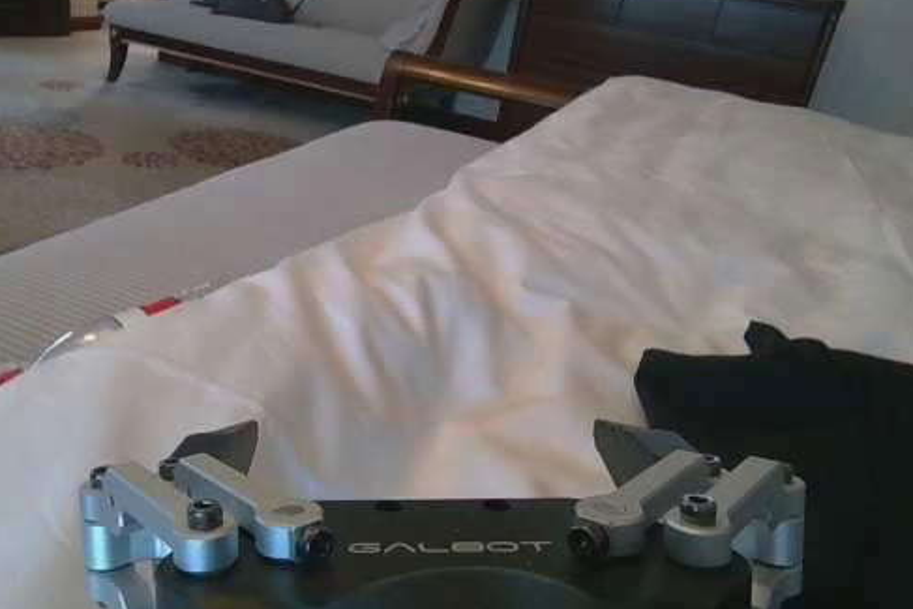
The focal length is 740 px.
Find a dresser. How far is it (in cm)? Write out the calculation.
Location: (598, 21)
Edge pixels: (521, 15), (821, 60)
Size in pixels = sqrt((821 - 521)**2 + (60 - 15)**2) = 303 px
Actual size ~ 107.2 cm
Depth = focal length * actual size / size in pixels = 740 * 107.2 / 303 = 261.8 cm
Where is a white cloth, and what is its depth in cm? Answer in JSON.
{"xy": [435, 355], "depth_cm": 38.8}
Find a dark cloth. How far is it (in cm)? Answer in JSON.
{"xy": [882, 435], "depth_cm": 28.3}
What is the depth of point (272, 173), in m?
1.167
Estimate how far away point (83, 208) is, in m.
2.036
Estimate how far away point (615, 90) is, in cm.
134.5
